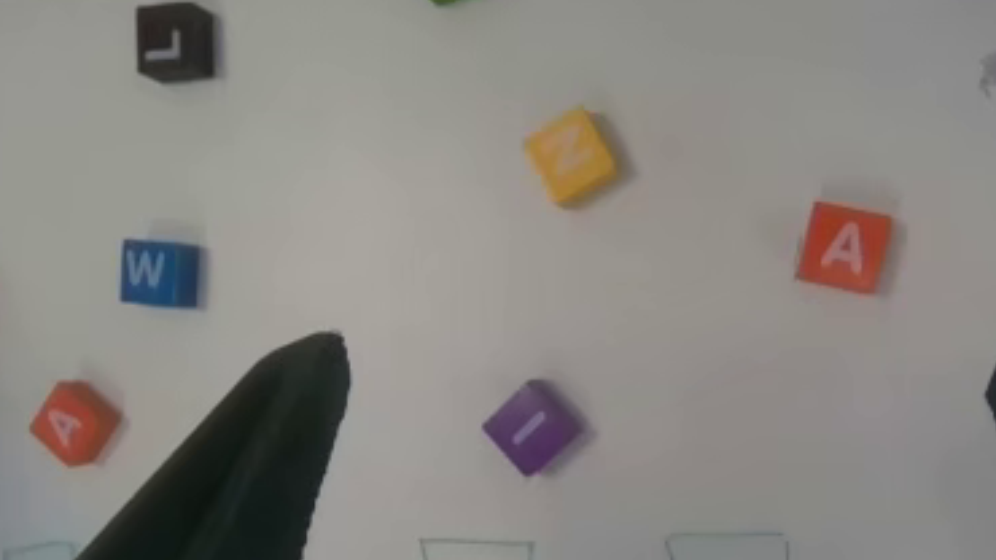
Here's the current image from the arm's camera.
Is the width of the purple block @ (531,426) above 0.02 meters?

Yes

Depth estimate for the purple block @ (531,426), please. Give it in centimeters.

36.3

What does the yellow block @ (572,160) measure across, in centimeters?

2.7

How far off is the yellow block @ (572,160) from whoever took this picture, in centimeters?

35.2

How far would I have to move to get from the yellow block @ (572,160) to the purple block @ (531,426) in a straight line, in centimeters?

10.9

